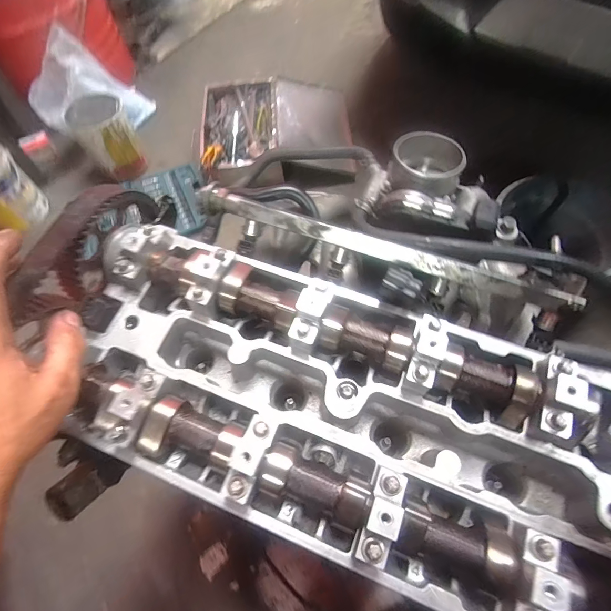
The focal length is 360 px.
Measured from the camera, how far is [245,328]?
13.16 inches

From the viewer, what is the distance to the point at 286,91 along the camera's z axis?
1213 mm

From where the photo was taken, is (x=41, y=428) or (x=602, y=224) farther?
(x=602, y=224)

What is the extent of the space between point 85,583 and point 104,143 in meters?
1.099

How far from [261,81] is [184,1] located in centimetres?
88.7

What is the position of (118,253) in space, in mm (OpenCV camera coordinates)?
(-165, -46, 319)

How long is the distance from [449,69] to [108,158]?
1.118 m

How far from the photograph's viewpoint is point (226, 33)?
1580mm

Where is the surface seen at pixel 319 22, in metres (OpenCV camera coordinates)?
(0.062, -1.253, 1.608)

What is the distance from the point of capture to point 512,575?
0.708 ft

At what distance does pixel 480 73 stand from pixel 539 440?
114.6 cm

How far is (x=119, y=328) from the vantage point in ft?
1.037

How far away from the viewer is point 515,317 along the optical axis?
342 mm

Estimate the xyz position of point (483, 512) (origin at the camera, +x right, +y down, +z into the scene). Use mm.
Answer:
(123, 143, 251)

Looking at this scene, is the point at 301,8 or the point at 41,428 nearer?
the point at 41,428

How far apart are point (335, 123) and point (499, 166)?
53.6cm

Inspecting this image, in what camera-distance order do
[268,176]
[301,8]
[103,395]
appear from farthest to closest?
[301,8]
[268,176]
[103,395]

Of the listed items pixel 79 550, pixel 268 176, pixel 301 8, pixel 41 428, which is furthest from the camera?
pixel 301 8

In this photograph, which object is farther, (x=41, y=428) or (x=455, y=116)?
(x=455, y=116)

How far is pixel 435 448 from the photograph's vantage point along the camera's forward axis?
298 mm

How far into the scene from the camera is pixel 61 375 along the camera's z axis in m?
0.236

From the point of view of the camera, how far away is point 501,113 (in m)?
1.012

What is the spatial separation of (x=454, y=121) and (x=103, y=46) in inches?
51.72
